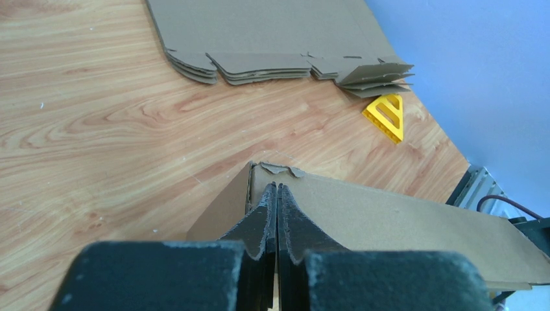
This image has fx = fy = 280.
For my depth test, please say which of point column 244, row 102 and point column 486, row 160 is the farther object.
point column 486, row 160
So which is further, point column 311, row 26 or point column 96, row 216?
point column 311, row 26
Would you say point column 382, row 171 sits under 800 mm away from the camera? (Y/N)
Y
What is the depth value of point column 47, row 226 (mm)?
247
Is it more than 200 mm from the camera to point column 284, row 190? (Y/N)
N
In the actual world, point column 311, row 26 is how far from point column 284, row 190 (mm)?
530
